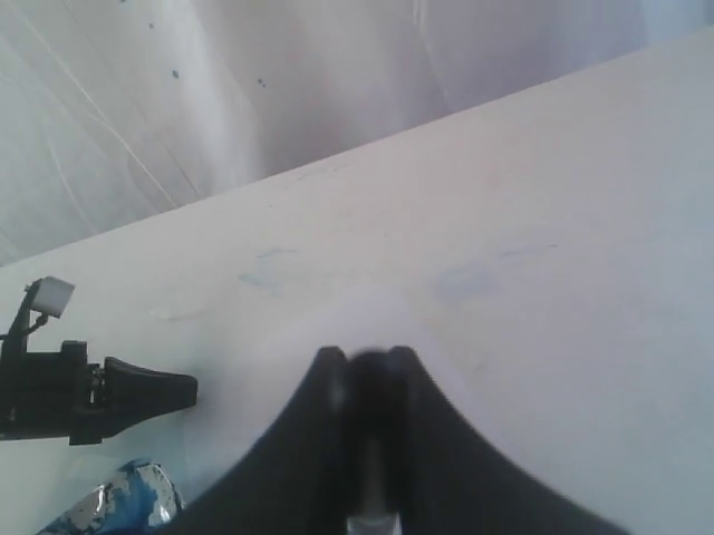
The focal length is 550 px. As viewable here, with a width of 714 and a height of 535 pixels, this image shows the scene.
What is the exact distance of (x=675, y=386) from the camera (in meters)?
0.330

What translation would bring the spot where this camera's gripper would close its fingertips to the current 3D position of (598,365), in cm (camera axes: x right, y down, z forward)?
(15.5, 4.5, 23.8)

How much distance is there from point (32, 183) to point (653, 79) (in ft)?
2.913

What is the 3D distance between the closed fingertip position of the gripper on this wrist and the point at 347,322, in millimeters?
359

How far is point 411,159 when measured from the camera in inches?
25.02

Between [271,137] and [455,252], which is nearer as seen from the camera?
[455,252]

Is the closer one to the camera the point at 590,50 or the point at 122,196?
the point at 590,50

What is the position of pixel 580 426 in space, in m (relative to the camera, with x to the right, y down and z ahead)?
(0.135, 0.110, 0.333)

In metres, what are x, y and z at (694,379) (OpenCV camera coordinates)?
(0.200, 0.080, 0.329)

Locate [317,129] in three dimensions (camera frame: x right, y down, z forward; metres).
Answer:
(-0.055, -0.163, 0.785)

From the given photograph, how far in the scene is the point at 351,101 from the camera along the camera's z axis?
75.5 cm

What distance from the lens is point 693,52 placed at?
22.57 inches

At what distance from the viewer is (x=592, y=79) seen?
609 millimetres

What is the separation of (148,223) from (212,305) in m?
0.275

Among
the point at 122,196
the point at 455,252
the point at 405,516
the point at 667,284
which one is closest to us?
the point at 405,516

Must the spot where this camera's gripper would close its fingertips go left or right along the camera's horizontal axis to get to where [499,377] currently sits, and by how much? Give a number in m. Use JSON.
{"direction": "right", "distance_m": 0.097}

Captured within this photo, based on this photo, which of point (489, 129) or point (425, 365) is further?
point (489, 129)

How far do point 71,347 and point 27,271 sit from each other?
0.485 metres

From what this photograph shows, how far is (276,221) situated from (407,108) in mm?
253

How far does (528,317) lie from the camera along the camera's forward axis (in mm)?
408

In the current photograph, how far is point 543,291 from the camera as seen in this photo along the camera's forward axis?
41.9 cm

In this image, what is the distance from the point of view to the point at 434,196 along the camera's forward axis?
0.564m

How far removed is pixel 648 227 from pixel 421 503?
16.44 inches

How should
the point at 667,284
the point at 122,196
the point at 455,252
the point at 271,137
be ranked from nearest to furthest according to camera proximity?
the point at 667,284 → the point at 455,252 → the point at 271,137 → the point at 122,196

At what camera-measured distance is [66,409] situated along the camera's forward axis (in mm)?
400

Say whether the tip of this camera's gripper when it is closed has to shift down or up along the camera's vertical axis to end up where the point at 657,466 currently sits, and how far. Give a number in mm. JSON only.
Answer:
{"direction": "down", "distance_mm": 87}

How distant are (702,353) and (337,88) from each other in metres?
0.545
